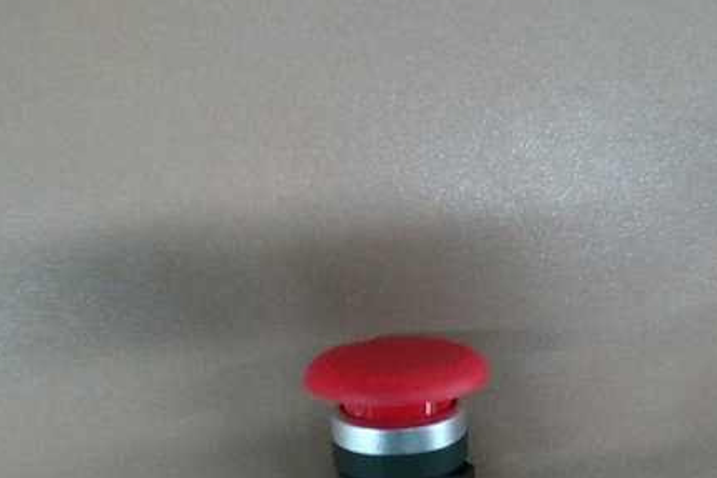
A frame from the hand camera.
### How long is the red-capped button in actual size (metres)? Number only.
0.036

